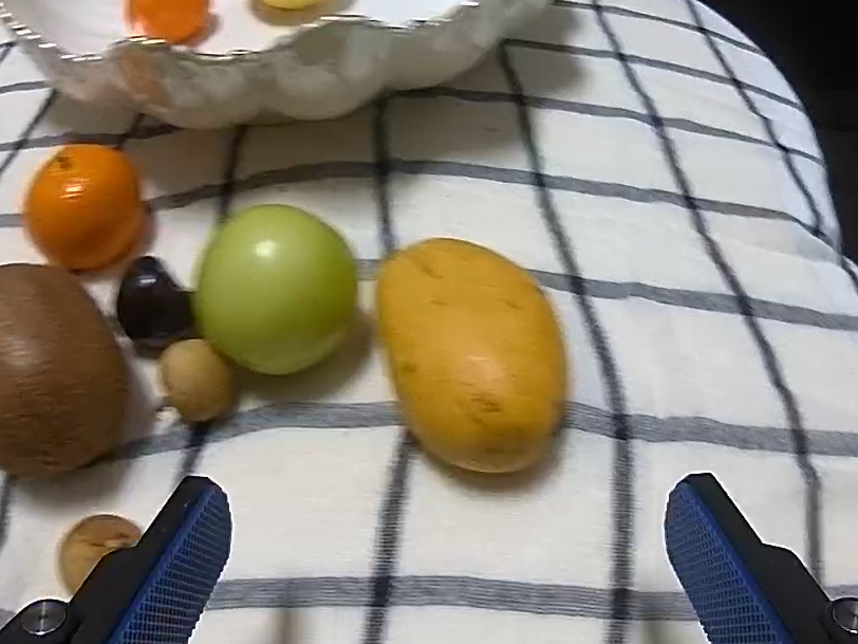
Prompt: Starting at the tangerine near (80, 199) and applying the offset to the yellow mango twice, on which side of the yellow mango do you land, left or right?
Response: Right

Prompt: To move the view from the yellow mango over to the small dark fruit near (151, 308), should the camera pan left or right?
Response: Left

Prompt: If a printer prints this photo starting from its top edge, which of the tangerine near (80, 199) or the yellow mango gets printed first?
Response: The tangerine

